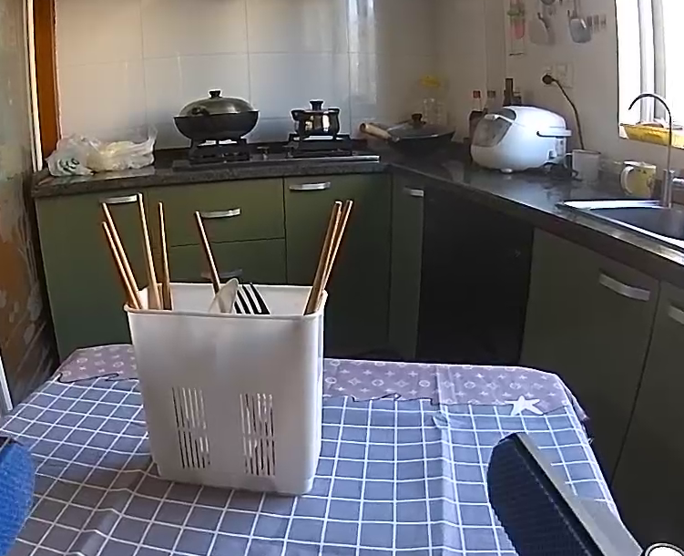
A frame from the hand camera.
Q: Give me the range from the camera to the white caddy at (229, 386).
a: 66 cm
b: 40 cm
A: b
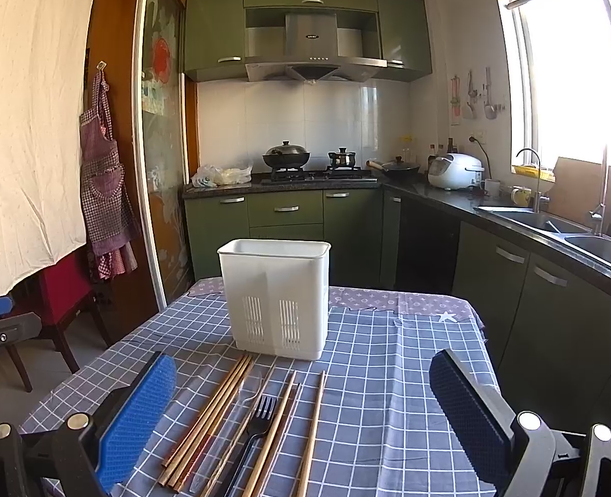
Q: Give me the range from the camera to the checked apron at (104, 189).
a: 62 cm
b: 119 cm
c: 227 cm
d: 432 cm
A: b
